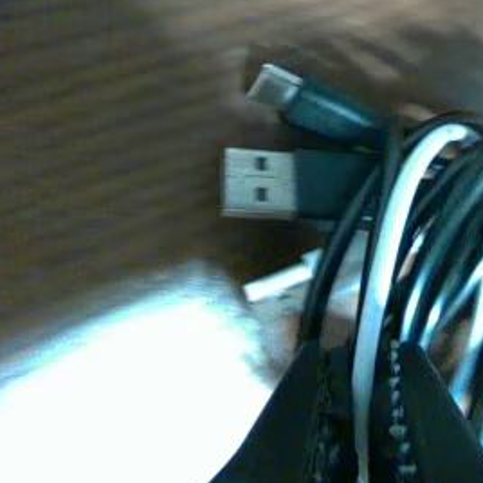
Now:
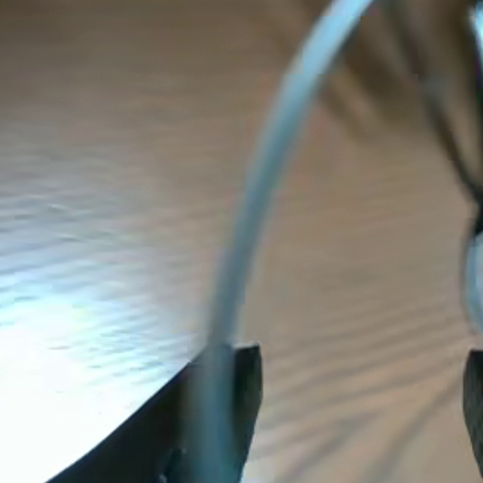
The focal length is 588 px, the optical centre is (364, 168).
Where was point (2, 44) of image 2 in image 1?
out of view
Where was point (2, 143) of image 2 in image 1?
out of view
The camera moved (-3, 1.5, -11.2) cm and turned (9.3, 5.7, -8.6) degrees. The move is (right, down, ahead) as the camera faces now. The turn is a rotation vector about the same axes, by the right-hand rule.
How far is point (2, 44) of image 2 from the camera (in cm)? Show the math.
Same point in image 1: out of view, so can't triangulate
Depth by eye ≈ 14.9 cm
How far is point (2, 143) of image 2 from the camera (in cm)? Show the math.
Same point in image 1: out of view, so can't triangulate
Depth by eye ≈ 15.2 cm
